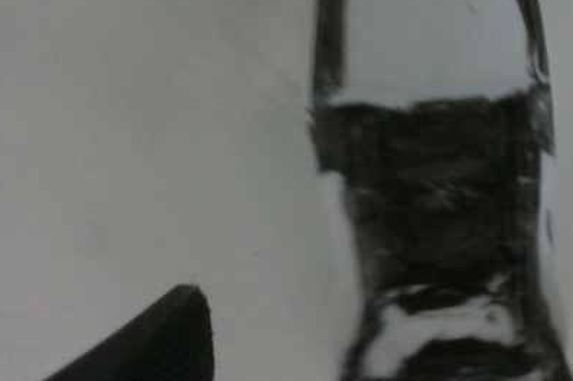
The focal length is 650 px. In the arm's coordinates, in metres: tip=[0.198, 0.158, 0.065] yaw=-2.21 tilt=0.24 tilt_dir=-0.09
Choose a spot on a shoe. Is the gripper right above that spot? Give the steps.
Shoe: pixel (455, 354)
Going straight down, the gripper lands at: (411, 330)
Offset right in the image ≈ 0.009 m
Offset up in the image ≈ -0.005 m
Image right, in the arm's axes = (cos(yaw), sin(yaw)) = (cos(-2.21), sin(-2.21)) = (-0.597, -0.803)
Image up, in the arm's axes = (-sin(yaw), cos(yaw)) = (0.803, -0.597)
Move = offset right × image right + offset up × image up = 0.009 × (-0.597, -0.803) + (-0.005) × (0.803, -0.597) = (-0.009, -0.004) m
Goal = tip + move = (0.198, 0.158) + (-0.009, -0.004) = (0.189, 0.154) m
Distance to move = √((-0.009)² + (-0.004)²) = 0.010 m
Lined up (within 0.02 m)? 0.010 < 0.02, so yes
